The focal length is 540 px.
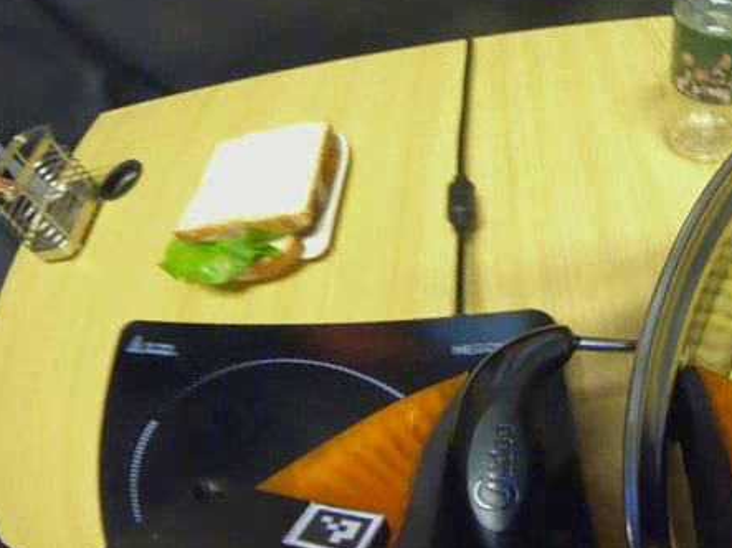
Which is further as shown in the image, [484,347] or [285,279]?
[285,279]

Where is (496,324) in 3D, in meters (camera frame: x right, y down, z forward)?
(0.062, 0.029, 0.251)

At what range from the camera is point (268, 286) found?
37.4 cm

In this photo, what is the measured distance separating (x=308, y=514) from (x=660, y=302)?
10.0cm

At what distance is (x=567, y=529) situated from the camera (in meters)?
0.192

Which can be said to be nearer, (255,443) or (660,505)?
(660,505)

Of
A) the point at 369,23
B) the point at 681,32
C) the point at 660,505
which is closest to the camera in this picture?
the point at 660,505

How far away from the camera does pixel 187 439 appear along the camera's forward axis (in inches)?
10.55

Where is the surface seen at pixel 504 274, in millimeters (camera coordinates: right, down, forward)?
(85, 1, 319)

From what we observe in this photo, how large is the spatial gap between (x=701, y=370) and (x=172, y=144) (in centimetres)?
52.5

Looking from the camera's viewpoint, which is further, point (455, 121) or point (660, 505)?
point (455, 121)

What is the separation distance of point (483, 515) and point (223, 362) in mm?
214

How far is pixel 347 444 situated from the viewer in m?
0.122

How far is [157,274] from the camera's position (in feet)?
1.353

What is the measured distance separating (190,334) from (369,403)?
124 mm

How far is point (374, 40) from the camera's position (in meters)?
0.532

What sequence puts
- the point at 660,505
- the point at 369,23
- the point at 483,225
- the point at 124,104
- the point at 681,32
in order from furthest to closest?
1. the point at 124,104
2. the point at 369,23
3. the point at 483,225
4. the point at 681,32
5. the point at 660,505

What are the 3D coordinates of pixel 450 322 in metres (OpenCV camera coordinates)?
(0.041, 0.028, 0.260)

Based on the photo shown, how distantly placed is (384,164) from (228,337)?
20.1 centimetres

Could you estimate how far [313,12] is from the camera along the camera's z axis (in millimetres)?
512

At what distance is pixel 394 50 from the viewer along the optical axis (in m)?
0.503

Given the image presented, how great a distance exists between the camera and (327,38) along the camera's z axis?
0.541m

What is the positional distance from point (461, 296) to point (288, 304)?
4.70 inches
